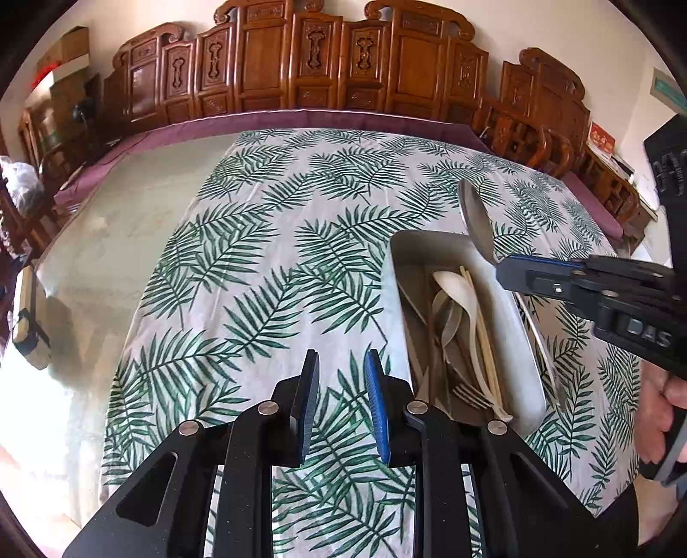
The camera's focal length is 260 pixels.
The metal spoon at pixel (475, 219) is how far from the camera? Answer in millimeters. Around 130 millimeters.
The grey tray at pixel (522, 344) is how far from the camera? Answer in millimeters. Around 197 millimeters.
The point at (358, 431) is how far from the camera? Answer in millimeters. Around 195 millimeters.
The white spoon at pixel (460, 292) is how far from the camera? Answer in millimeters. Around 240 millimeters.
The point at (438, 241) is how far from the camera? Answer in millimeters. Around 267 millimeters.
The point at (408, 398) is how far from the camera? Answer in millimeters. Around 89 millimeters.
